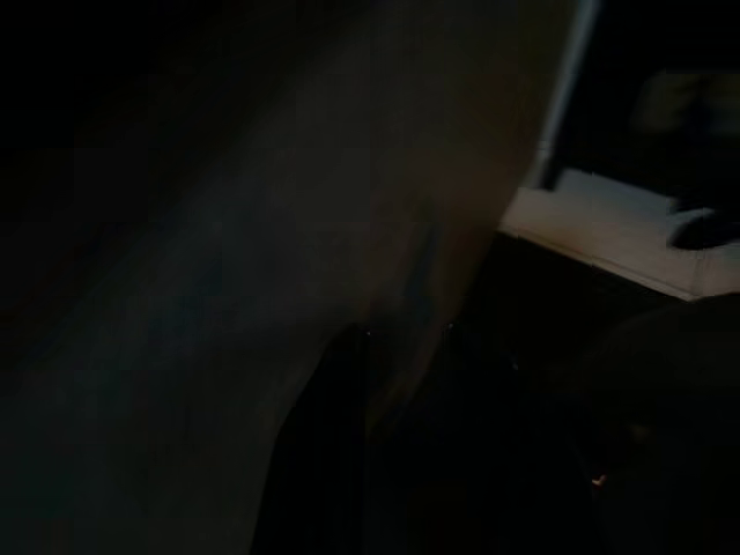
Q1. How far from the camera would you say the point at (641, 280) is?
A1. That's 914 mm.

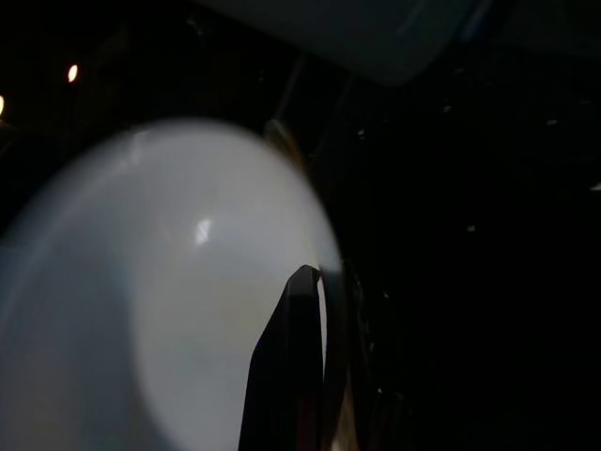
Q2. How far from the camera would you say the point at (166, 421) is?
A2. That's 150 mm.

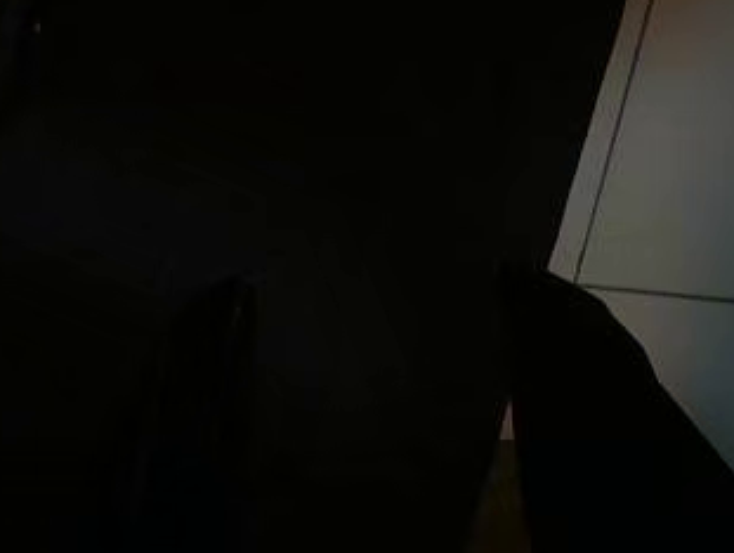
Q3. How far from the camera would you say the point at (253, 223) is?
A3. That's 595 mm.

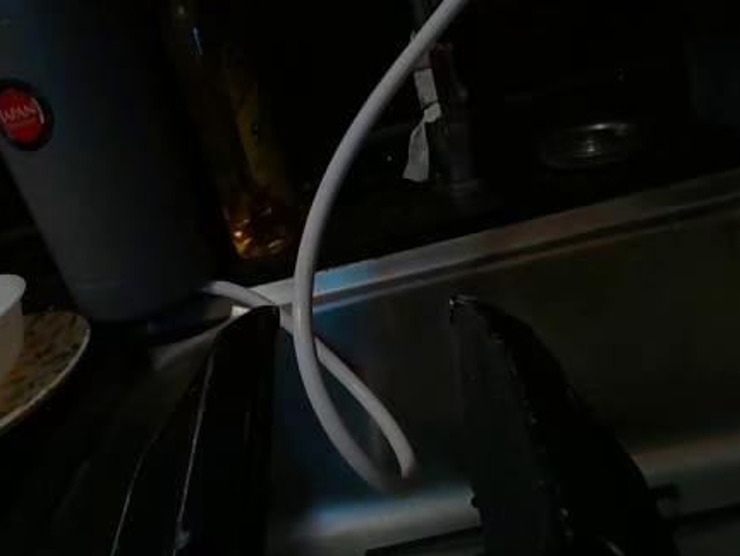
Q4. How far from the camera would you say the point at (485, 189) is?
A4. That's 500 mm.

